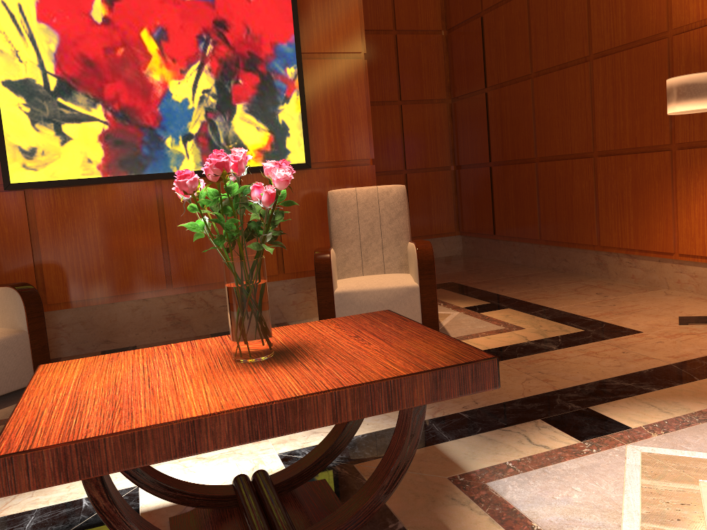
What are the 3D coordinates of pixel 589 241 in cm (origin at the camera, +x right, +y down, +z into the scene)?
(206, 1, 534)

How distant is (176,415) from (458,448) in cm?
126

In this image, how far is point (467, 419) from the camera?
2.52 metres

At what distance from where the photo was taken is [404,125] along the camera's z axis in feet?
23.4

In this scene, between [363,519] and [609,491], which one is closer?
[363,519]

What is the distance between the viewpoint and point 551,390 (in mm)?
2764

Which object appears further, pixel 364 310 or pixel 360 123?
pixel 360 123

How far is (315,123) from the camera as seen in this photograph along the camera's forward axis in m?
4.53

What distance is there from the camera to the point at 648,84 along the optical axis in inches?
180

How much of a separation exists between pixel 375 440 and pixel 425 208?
16.8 ft

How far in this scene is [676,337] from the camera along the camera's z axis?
3.42 metres

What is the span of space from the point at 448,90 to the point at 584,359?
4.82 m

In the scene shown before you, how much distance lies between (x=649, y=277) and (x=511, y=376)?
7.96 ft

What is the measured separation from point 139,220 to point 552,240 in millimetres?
3741

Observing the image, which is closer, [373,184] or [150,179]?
[150,179]

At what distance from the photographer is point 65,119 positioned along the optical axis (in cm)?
391

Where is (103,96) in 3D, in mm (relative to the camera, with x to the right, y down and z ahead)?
(-1623, -939, 3978)

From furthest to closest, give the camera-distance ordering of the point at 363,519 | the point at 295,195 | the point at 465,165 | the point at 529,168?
the point at 465,165
the point at 529,168
the point at 295,195
the point at 363,519

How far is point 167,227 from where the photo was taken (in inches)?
166

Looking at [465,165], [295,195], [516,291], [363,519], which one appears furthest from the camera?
[465,165]

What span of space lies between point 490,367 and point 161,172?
314 centimetres

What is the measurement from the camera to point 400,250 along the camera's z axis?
4132 mm

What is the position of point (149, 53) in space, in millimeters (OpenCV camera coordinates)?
(-1352, -1240, 4053)
